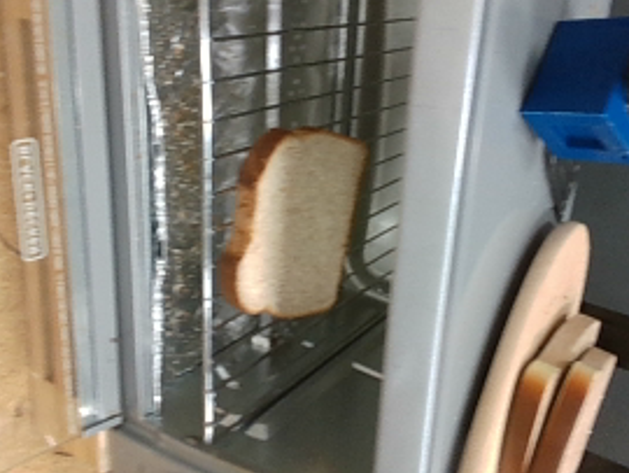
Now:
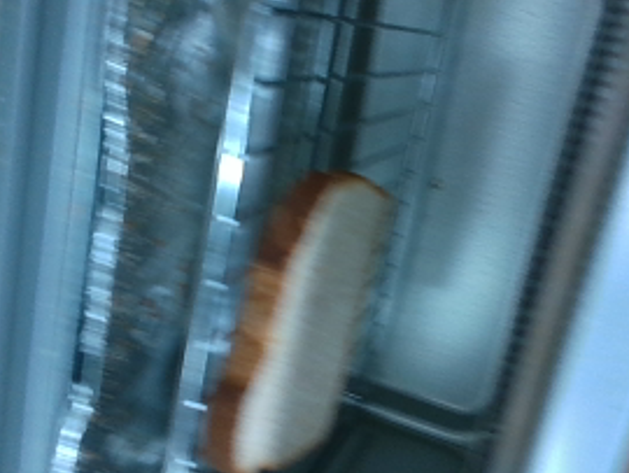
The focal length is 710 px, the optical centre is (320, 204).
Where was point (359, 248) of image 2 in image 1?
[335, 176]
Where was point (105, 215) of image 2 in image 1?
[159, 159]
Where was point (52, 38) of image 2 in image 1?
[117, 63]
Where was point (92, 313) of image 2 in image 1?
[160, 218]
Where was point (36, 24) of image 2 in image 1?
[109, 56]
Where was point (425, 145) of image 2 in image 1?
hidden
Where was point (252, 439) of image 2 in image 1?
[250, 290]
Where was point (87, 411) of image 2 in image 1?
[164, 276]
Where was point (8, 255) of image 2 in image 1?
[110, 185]
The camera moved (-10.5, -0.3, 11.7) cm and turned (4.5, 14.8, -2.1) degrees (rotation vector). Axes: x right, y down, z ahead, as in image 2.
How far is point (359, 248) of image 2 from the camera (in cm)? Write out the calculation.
Same point in image 1: (335, 176)
Lens distortion: small
Without the rotation = (335, 176) rotated by (-4.5, -14.8, 2.1) degrees = (148, 229)
Parallax in x = 148 - 359 = -211 px
Pixels from centre = 148 - 320 = -172 px
Depth = (focal length * move right - pixels from centre * move ahead) / parallax = (710 * (-10.5) - (-172) * 11.7) / (-211) = (-7455 - (-2012.4)) / (-211) = -5442.6 / (-211) = 25.8 cm
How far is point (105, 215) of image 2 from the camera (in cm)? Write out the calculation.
Same point in image 1: (159, 159)
Lens distortion: small
Without the rotation = (159, 159) rotated by (-4.5, -14.8, 2.1) degrees = (-49, 203)
Parallax in x = -49 - 105 = -154 px
Pixels from centre = -49 - 320 = -369 px
Depth = (focal length * move right - pixels from centre * move ahead) / parallax = (710 * (-10.5) - (-369) * 11.7) / (-154) = (-7455 - (-4317.3)) / (-154) = -3137.7 / (-154) = 20.4 cm
